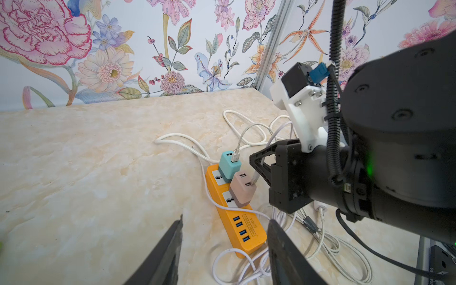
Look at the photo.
Q1. What's the fingertip-to-target distance if the target is the pink adapter at (243, 191) (mm)? Digits only.
A1. 170

Q2. What's the sideways correction so the jaws line up with the orange power strip at (237, 223) (mm)?
A2. right 19

Q3. Need depth of the orange power strip at (237, 223) from the camera. [mm] Digits only.
A3. 250

